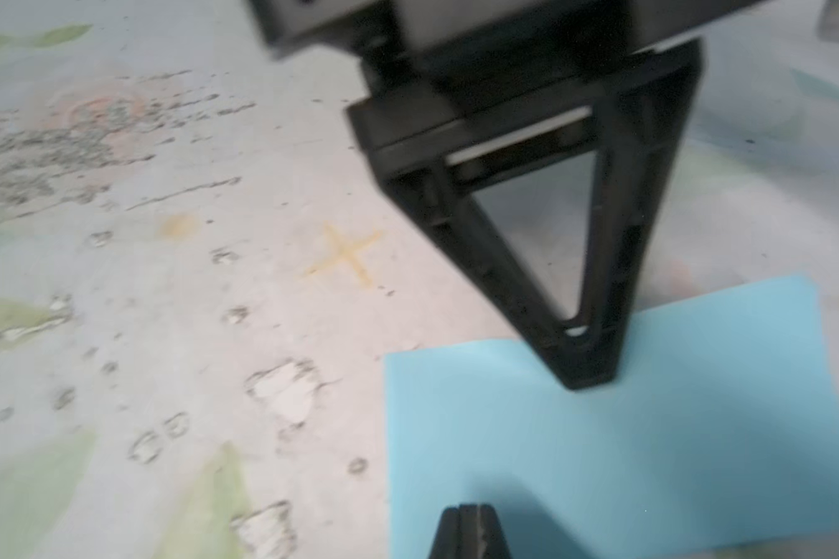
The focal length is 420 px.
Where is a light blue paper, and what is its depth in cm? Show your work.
Position in the image: (703, 454)
Endpoints: (390, 473), (837, 399)
Size in pixels = sqrt((837 - 390)**2 + (473 - 399)**2) = 453 px
Physical size ~ 13.4 cm
Depth = focal length * physical size / size in pixels = 420 * 13.4 / 453 = 12.4 cm
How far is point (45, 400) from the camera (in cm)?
12.0
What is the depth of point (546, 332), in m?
0.109
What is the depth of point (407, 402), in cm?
12.3
